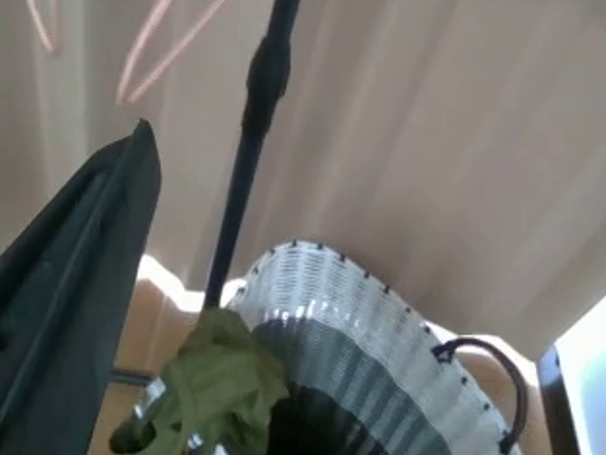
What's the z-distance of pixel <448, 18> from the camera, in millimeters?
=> 829 millimeters
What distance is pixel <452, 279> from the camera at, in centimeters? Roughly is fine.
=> 131 centimeters
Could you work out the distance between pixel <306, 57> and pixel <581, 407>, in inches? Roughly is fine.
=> 33 inches
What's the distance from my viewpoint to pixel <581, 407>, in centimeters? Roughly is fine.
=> 118 centimeters
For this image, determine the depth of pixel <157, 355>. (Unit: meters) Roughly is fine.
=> 1.18 meters
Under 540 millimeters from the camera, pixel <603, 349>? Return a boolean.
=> false
